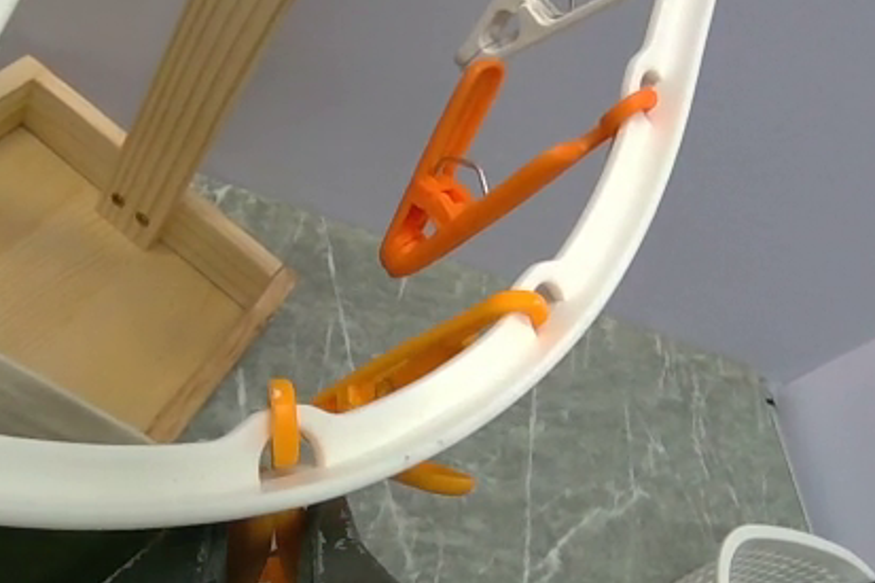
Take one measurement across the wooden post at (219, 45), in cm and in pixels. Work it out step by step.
True size ≈ 4.6 cm
Endpoints: (178, 23), (252, 64)
Size in pixels = sqrt((252 - 178)^2 + (64 - 23)^2) = 85 px
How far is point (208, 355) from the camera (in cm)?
57.2
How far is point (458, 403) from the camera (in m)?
0.134
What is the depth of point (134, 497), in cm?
10.4
